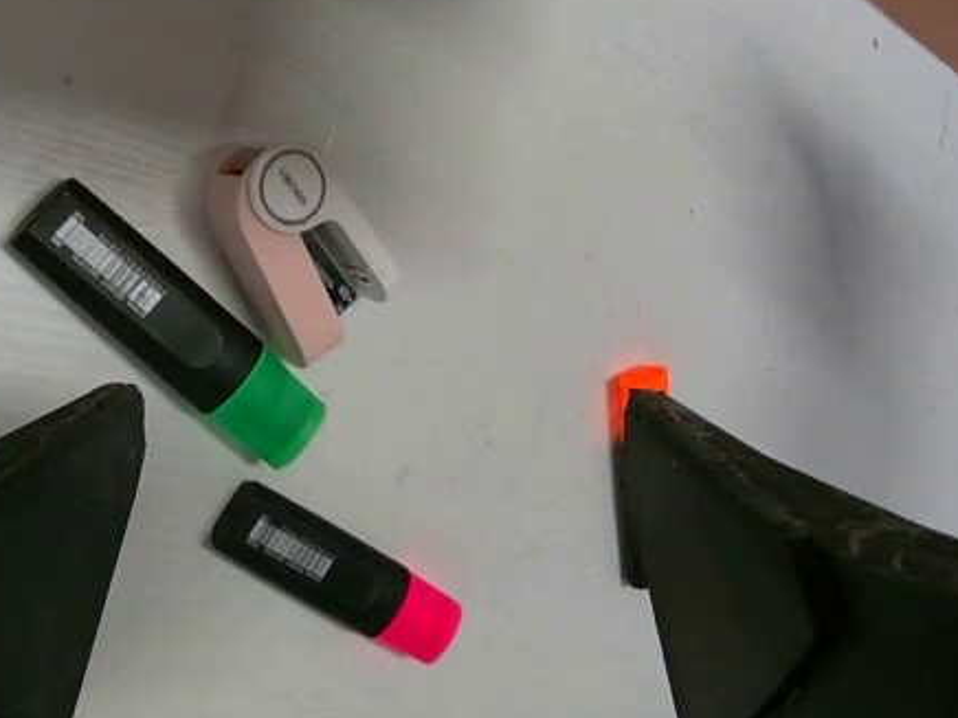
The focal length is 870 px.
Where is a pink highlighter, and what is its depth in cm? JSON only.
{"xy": [332, 571], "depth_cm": 28.3}
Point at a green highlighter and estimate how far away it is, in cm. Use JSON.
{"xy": [163, 323], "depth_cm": 23.7}
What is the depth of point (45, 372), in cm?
23.3
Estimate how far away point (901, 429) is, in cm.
57.2
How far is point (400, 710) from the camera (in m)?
0.329
